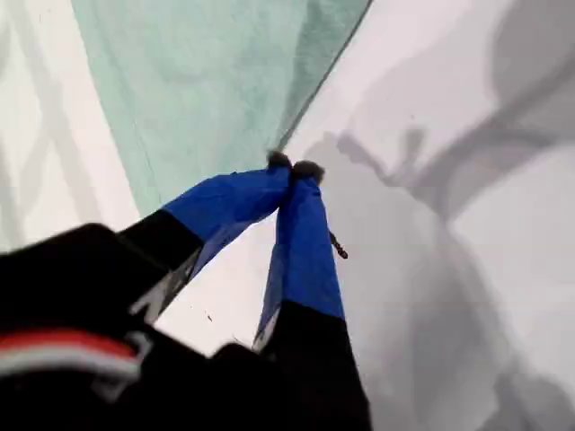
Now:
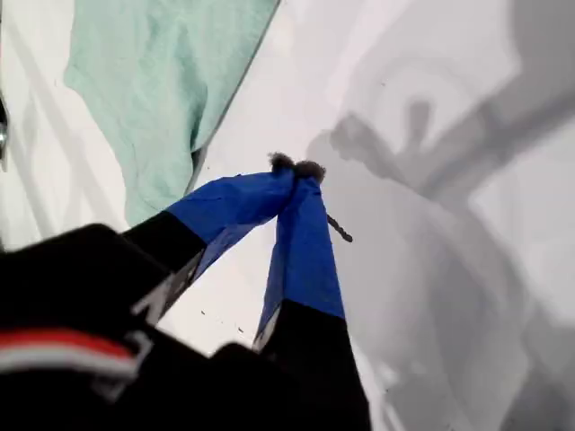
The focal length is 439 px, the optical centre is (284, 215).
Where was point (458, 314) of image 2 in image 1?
[440, 351]
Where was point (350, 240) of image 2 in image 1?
[346, 256]
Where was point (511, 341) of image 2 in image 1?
[484, 385]
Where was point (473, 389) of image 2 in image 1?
[439, 418]
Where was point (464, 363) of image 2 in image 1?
[436, 394]
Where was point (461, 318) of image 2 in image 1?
[442, 355]
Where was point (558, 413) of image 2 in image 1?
out of view
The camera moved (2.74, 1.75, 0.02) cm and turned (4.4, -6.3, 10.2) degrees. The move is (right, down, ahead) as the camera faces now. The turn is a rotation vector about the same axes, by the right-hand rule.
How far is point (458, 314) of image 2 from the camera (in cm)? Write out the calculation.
In image 1: (440, 351)
Lens distortion: small
Corrected for the turn = (440, 351) rotated by (-4.4, 6.3, -10.2) degrees = (528, 360)
Shift in x = 528 - 458 = 70 px
Pixels from centre = 528 - 284 = 244 px
Depth = (focal length · move right - pixels from centre · move ahead) / shift = (439 · 2.74 - 244 · 0.02) / 70 = (1202.86 - 4.88) / 70 = 1197.98 / 70 = 17.1 cm
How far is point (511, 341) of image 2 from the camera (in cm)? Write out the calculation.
In image 1: (484, 385)
Lens distortion: small
Corrected for the turn = (484, 385) rotated by (-4.4, 6.3, -10.2) degrees = (587, 390)
Shift in x = 587 - 511 = 76 px
Pixels from centre = 587 - 284 = 303 px
Depth = (focal length · move right - pixels from centre · move ahead) / shift = (439 · 2.74 - 303 · 0.02) / 76 = (1202.86 - 6.06) / 76 = 1196.8 / 76 = 15.7 cm
